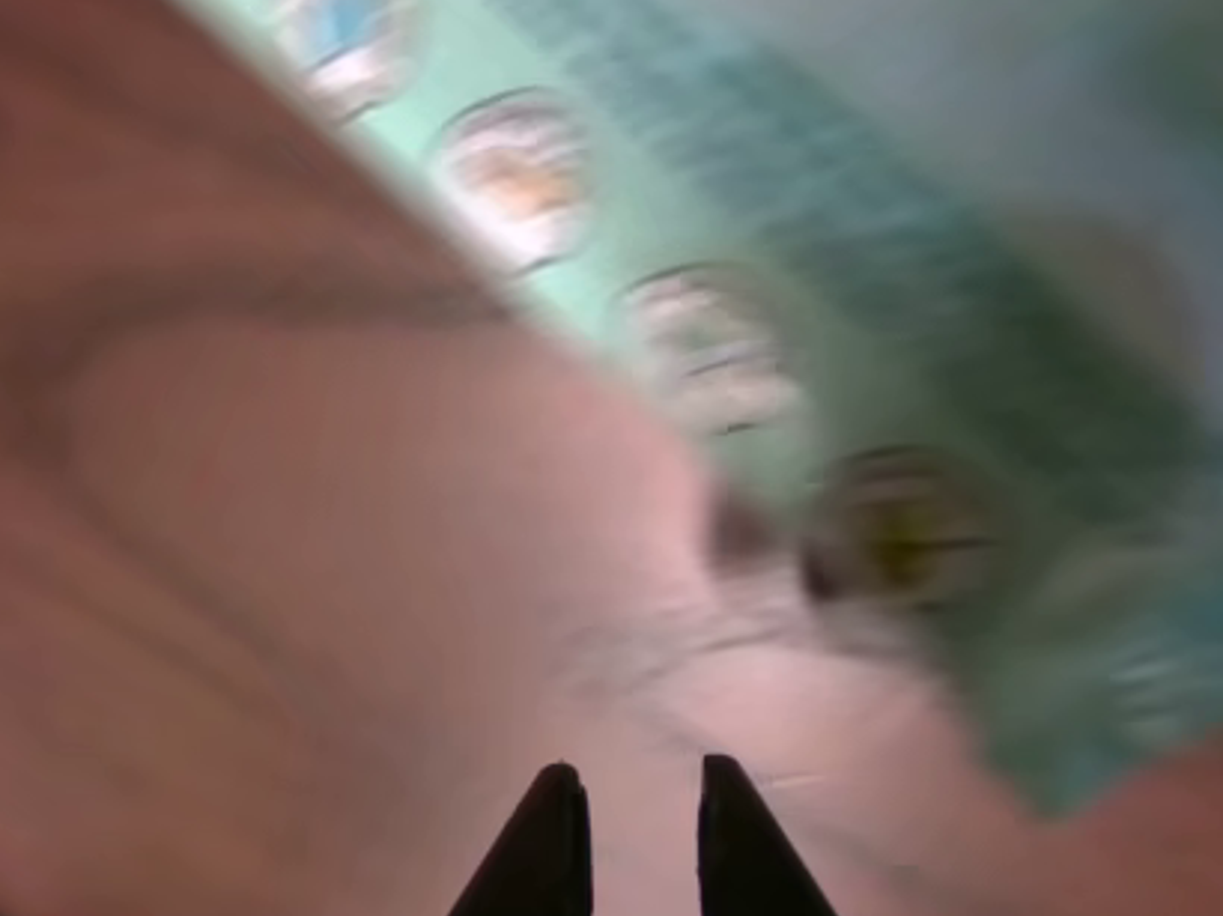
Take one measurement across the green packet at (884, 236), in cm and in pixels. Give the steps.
Actual span ≈ 4.9 cm
Edges: (695, 438), (1074, 36)
Span in the image = √((1074 − 695)² + (438 − 36)²) = 552 px
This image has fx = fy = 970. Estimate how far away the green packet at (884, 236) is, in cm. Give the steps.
Distance = focal length × actual span ÷ span in the image = 970 × 4.9 ÷ 552 = 8.6 cm
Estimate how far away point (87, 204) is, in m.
0.119
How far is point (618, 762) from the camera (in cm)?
13.0
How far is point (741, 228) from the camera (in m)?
0.092
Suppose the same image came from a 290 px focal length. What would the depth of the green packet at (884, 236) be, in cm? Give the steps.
Distance = focal length × actual span ÷ span in the image = 290 × 4.9 ÷ 552 = 2.6 cm
